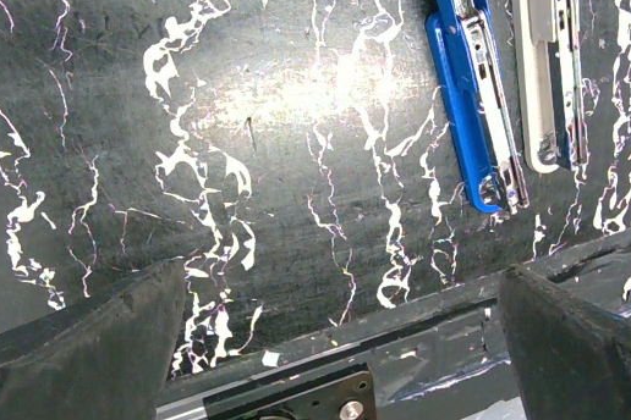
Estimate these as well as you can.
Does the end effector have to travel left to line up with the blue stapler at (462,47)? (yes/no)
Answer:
No
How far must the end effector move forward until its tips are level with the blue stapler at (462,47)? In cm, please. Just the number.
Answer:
19.2
